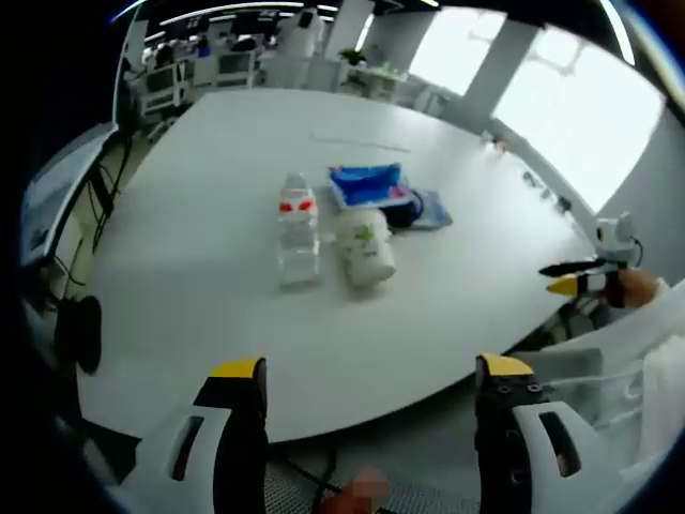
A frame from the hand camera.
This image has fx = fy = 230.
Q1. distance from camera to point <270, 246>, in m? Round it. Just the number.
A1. 0.29

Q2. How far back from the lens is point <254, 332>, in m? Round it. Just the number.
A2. 0.22

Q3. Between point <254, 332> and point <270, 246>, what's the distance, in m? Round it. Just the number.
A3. 0.12

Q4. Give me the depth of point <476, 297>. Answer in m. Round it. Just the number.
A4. 0.34

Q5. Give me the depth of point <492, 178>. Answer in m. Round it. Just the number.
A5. 0.76

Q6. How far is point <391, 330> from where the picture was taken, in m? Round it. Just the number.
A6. 0.27

